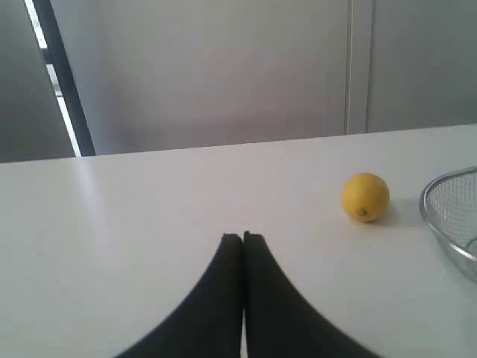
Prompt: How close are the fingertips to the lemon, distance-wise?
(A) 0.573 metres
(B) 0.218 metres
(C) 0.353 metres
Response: C

